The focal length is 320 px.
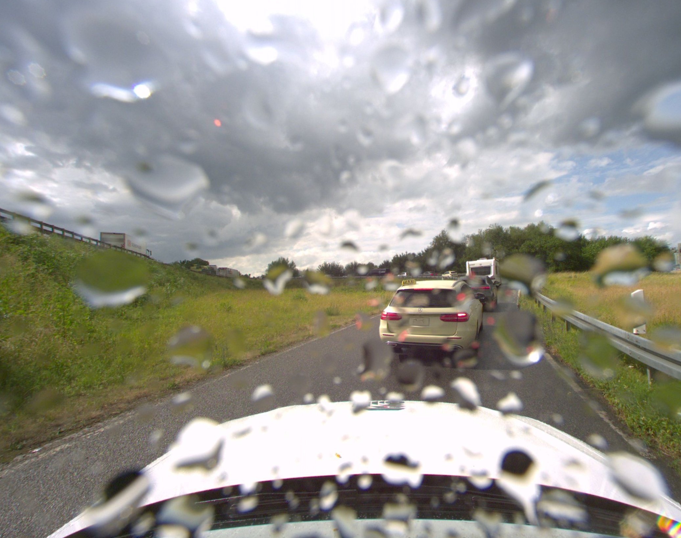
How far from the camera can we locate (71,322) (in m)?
7.63

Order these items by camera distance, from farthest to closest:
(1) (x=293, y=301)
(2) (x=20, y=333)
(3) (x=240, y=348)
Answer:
(1) (x=293, y=301), (3) (x=240, y=348), (2) (x=20, y=333)

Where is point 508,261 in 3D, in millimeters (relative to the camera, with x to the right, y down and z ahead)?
(35023, -1451, 62522)

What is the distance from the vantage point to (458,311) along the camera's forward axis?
533 cm

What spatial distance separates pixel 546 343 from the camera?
249 inches

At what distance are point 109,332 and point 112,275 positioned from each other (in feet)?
47.0

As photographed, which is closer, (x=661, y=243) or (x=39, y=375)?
(x=39, y=375)

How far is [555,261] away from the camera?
189 ft

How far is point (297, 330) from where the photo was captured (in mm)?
10704

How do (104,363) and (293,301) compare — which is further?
(293,301)

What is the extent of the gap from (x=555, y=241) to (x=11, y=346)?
67.8 meters

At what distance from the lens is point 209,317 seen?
13.1m

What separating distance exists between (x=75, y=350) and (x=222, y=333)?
165 inches

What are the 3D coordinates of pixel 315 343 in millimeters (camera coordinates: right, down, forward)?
(-545, 1807, 7898)

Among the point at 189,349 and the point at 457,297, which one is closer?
the point at 457,297

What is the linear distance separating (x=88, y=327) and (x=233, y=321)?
5.04 m

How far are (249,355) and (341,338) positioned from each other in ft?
8.09

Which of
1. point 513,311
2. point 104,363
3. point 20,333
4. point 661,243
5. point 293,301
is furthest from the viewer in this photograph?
point 661,243

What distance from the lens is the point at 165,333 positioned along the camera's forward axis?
10415 millimetres

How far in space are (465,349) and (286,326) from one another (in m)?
7.34

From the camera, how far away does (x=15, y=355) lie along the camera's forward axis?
5.68m

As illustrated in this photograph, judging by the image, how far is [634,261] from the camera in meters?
53.6

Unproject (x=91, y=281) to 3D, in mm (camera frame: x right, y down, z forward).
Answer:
(-11619, 621, 16528)
